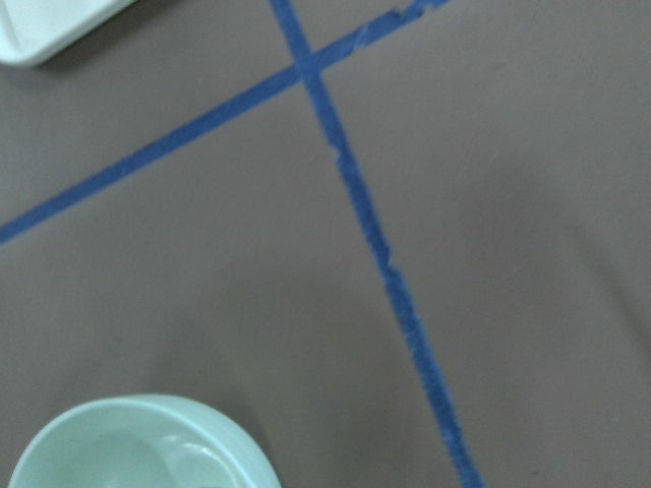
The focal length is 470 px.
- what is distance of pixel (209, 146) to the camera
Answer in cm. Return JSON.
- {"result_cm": 25}
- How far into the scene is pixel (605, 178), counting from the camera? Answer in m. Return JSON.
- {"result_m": 0.20}
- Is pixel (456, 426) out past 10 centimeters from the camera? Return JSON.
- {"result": true}
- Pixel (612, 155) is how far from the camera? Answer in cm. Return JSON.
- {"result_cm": 20}
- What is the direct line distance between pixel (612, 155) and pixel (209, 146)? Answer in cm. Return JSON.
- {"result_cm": 19}
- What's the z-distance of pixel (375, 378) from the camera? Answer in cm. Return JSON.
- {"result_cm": 22}
